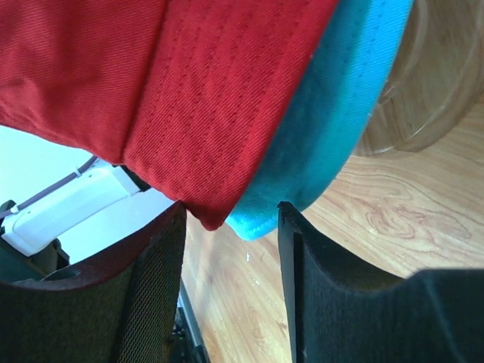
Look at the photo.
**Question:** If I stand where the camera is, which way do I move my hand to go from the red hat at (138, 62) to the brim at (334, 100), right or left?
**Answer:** right

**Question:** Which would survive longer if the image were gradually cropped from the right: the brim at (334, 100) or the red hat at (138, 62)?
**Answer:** the red hat

